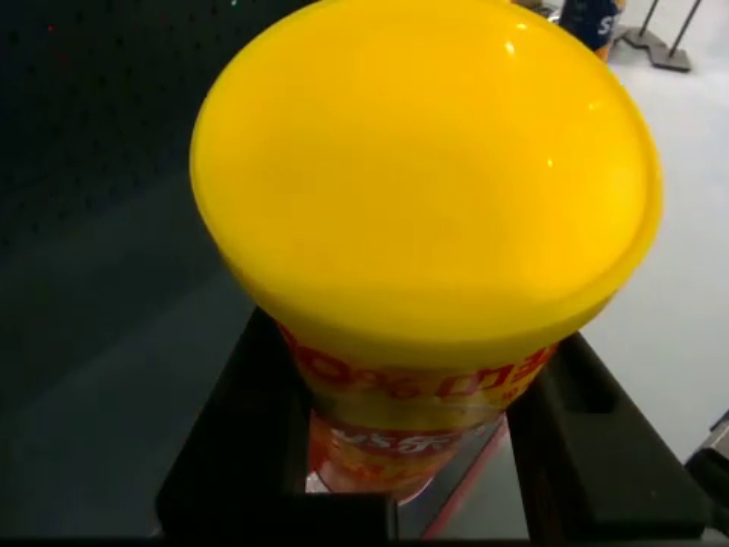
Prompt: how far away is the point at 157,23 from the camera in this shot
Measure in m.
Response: It's 0.438 meters away.

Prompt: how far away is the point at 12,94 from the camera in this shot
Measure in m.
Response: It's 0.376 meters away.

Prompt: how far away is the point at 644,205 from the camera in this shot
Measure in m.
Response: It's 0.063 meters away.

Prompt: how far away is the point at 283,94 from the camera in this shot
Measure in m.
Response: It's 0.069 meters away.

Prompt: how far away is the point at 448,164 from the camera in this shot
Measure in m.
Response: It's 0.065 meters away.

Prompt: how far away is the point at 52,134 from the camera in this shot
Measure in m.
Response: It's 0.409 meters away.

